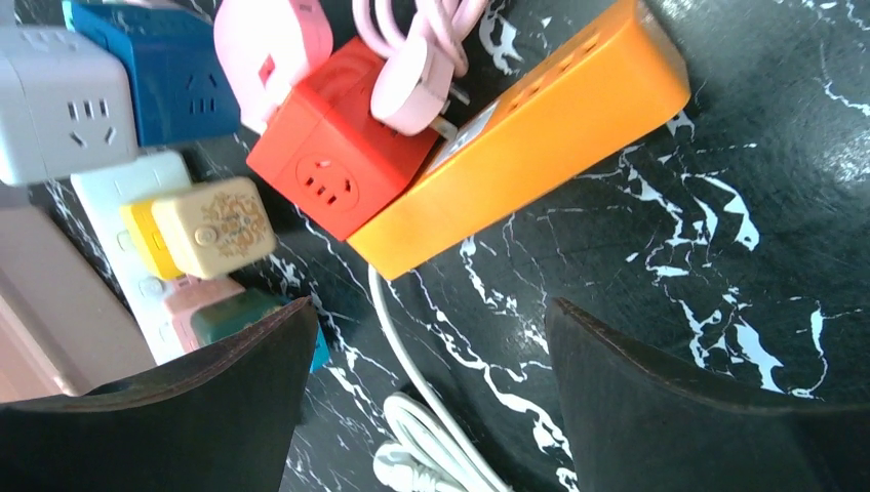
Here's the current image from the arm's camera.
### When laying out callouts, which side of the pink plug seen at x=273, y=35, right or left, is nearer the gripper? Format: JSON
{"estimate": "right"}

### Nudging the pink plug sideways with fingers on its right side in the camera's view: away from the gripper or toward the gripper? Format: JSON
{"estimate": "away from the gripper"}

